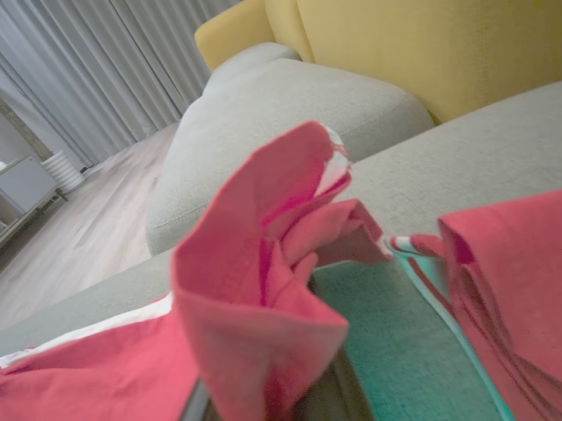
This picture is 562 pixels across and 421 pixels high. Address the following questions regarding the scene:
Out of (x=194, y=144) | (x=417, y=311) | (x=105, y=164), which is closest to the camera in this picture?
(x=417, y=311)

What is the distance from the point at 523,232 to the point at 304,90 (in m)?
0.624

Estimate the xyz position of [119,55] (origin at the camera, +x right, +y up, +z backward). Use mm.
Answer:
(-1679, 1612, -3046)

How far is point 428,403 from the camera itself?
0.368ft

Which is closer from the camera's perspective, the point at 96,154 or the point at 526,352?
the point at 526,352

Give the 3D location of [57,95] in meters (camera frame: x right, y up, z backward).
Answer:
(-2.430, 1.261, -3.128)

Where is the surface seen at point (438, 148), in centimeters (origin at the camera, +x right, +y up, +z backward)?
(14.7, 5.7, -27.6)

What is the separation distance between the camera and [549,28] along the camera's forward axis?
36.3cm

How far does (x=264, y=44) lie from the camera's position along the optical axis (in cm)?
210.5

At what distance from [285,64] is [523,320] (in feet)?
3.639

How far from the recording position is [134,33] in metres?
2.977

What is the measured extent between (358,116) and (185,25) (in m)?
3.242

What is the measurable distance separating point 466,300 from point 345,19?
33.13 inches

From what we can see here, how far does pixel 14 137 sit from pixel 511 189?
3712 mm

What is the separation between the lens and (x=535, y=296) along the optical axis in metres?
0.095

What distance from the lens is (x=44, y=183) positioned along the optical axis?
242.7 cm

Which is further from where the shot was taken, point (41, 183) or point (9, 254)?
point (41, 183)

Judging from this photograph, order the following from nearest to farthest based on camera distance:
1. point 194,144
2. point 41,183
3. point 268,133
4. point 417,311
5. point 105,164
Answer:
point 417,311
point 268,133
point 194,144
point 41,183
point 105,164

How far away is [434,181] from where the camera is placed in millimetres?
231

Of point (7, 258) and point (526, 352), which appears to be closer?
point (526, 352)

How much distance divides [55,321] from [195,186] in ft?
0.936

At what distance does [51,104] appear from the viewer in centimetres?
316.0

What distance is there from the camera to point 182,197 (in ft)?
1.679
